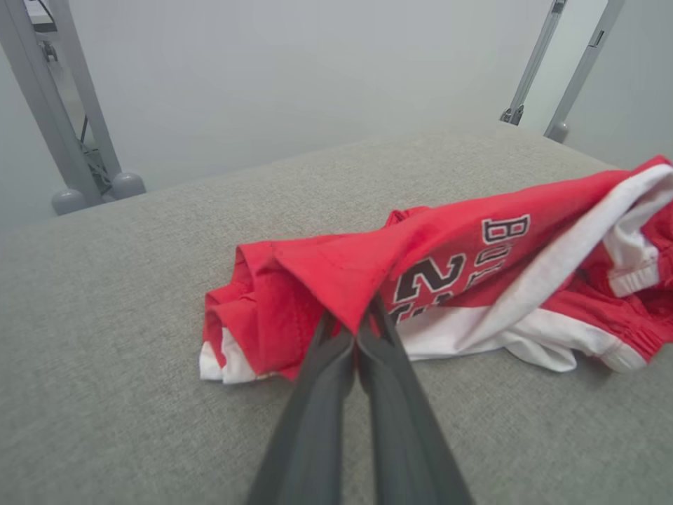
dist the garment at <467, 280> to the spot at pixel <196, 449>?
~127 mm
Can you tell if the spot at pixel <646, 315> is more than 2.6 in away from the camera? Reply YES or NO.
YES
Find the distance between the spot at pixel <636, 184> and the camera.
~131 mm
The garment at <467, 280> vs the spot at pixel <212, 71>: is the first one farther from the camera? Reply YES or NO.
NO
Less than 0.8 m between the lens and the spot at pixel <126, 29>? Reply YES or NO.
YES
